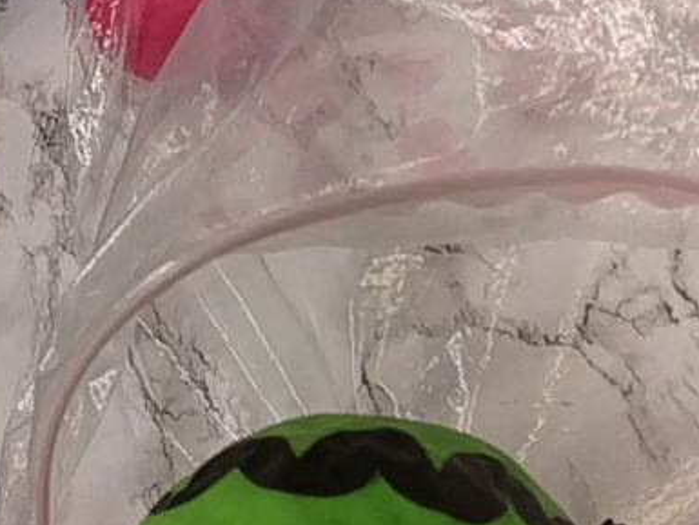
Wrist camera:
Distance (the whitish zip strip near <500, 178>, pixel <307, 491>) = 13.1 centimeters
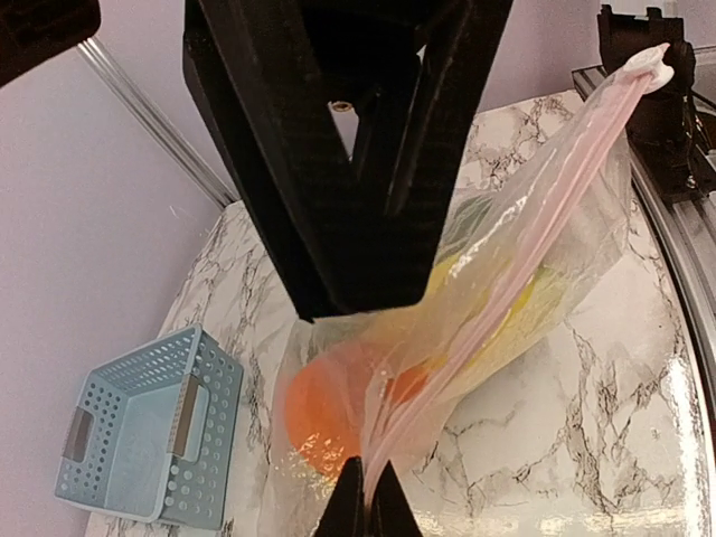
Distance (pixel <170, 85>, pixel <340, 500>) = 76.4 centimeters
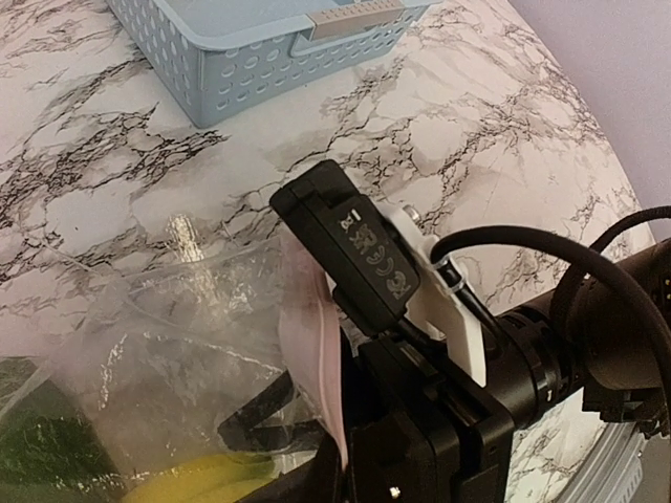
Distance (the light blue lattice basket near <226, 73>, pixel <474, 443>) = 20.2 centimeters
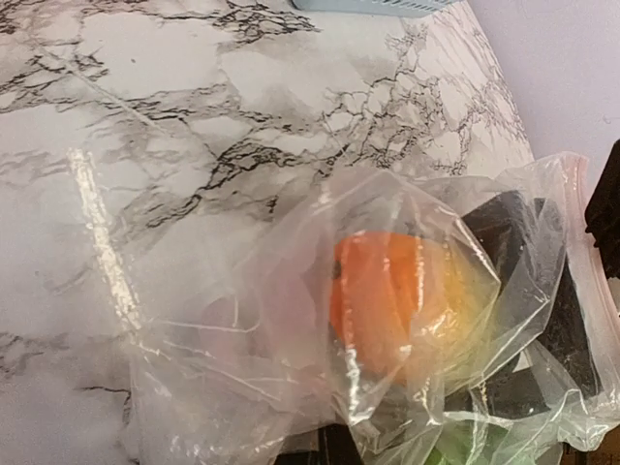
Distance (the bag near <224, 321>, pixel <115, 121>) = 7.4 centimeters
